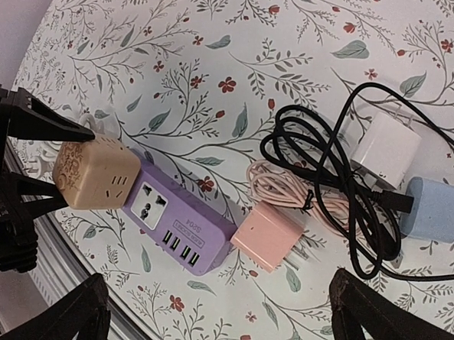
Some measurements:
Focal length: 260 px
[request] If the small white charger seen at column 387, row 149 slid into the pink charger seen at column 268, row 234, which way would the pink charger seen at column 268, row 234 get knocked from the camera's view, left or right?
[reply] left
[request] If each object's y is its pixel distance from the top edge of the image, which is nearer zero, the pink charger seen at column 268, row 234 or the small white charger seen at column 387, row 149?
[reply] the small white charger
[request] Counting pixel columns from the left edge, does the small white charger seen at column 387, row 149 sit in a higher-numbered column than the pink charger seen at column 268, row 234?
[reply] yes
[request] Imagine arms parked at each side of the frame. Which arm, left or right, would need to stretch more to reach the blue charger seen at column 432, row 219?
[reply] left
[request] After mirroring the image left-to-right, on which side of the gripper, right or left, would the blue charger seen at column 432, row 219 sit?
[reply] left
